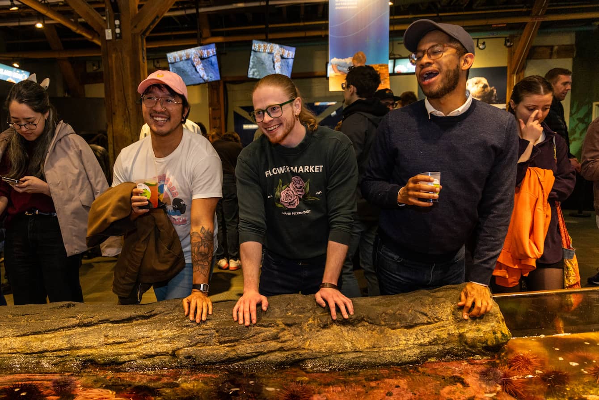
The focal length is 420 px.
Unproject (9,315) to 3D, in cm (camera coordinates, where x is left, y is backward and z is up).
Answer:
(150, -214, -60)

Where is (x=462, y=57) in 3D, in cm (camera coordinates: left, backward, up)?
(-75, -191, 65)

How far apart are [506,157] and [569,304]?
3.27 ft

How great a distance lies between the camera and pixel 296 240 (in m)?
2.19

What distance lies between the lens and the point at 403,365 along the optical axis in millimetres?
1938

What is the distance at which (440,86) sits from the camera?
6.24 feet

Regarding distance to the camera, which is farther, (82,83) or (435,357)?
(82,83)

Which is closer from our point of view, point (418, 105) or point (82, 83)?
point (418, 105)

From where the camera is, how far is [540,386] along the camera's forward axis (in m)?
1.71

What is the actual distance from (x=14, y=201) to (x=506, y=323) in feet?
10.1

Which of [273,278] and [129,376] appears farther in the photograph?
[273,278]

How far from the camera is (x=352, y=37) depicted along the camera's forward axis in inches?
217

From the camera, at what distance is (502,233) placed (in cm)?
194

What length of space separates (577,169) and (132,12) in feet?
17.8

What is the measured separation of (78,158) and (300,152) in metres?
1.63

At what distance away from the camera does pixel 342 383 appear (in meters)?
1.79

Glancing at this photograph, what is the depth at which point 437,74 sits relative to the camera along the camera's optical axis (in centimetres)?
191

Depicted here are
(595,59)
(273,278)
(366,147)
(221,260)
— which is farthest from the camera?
(595,59)

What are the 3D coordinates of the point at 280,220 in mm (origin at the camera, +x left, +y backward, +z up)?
(97, -2174, -106)

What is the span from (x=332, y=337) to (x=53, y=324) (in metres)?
1.38

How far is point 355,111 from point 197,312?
7.01 feet

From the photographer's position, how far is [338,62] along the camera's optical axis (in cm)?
557

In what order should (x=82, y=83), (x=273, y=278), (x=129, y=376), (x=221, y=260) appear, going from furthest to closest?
(x=82, y=83)
(x=221, y=260)
(x=273, y=278)
(x=129, y=376)
